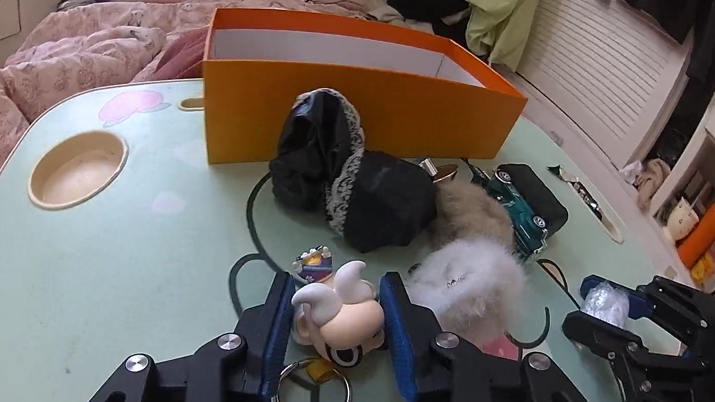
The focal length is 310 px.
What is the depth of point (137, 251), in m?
0.125
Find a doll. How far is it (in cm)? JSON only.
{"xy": [336, 314], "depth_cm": 9.7}
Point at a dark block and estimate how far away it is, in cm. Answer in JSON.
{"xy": [540, 193], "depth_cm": 18.1}
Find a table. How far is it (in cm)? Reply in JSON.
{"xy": [81, 294], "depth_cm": 10.1}
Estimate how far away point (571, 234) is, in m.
0.205
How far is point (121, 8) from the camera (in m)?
0.574
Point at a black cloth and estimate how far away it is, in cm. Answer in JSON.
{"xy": [336, 172], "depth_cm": 13.8}
